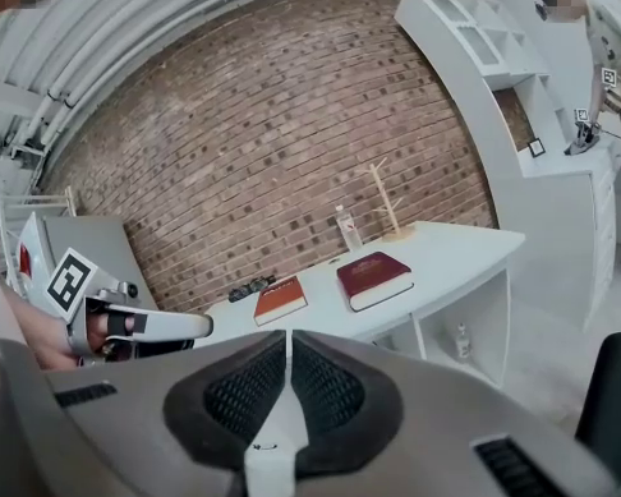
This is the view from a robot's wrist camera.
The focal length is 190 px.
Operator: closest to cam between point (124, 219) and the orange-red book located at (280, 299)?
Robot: orange-red book located at (280, 299)
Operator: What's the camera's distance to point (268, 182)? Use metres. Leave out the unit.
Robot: 0.918
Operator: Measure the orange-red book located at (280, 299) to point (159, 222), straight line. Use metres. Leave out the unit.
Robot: 0.922
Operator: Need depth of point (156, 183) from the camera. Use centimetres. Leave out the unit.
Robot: 90.1
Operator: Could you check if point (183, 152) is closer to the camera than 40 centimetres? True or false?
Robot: false
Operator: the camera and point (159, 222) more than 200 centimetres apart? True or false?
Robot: false
